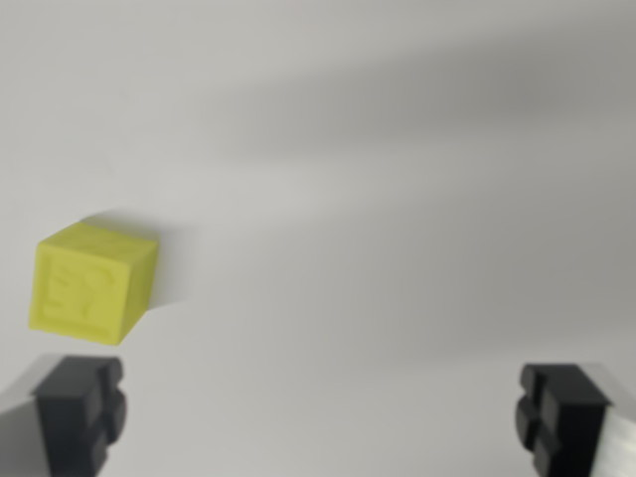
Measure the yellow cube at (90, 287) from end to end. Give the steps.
Actual size ≈ 8.0 cm
Endpoints: (80, 338), (104, 219)
Apparent size = sqrt((104 - 80)^2 + (338 - 219)^2) = 121 px
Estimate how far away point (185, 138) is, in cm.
32.5
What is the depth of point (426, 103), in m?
0.322
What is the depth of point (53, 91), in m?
0.317
